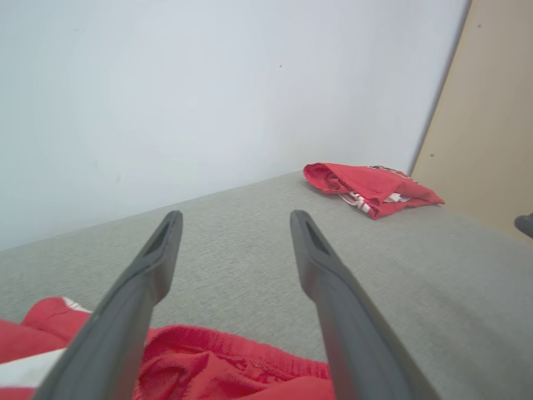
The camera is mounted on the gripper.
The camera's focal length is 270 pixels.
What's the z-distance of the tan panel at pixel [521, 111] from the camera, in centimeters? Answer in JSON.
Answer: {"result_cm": 82.8}
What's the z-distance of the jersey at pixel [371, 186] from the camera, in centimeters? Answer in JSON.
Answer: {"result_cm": 43.0}
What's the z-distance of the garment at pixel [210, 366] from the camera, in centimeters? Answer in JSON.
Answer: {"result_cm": 15.5}
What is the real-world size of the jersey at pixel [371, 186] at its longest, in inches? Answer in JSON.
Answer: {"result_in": 8.2}
